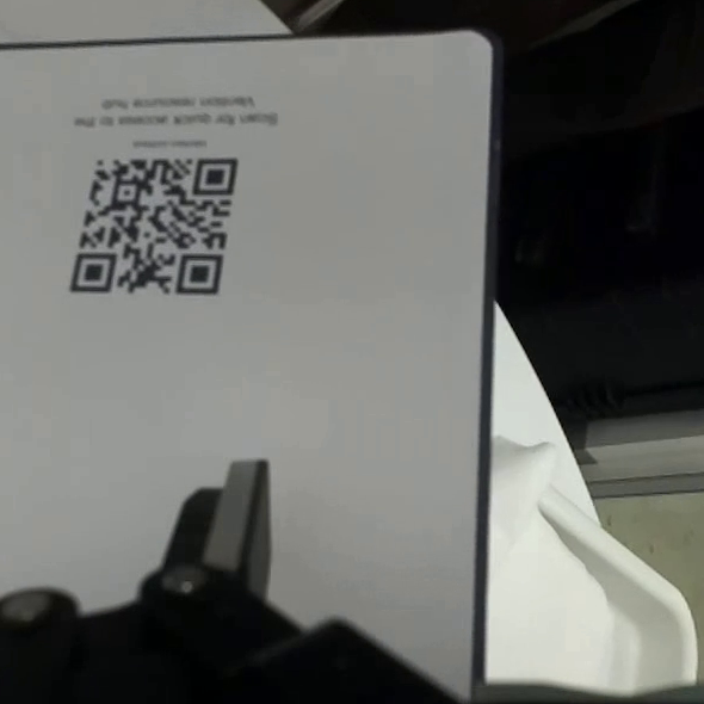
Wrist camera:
Is the QR code at pixel <160, 201> too wide relative to a 3 inches gripper opening?
(A) Yes
(B) No
Answer: B
right or left: to end up in the horizontal centre of the frame, which way does the notebook at pixel <171, 290> move?
(A) right
(B) left
Answer: A
Please say which way the QR code at pixel <160, 201> must be moved horizontally for it to be centred in this photo.
(A) right
(B) left
Answer: A
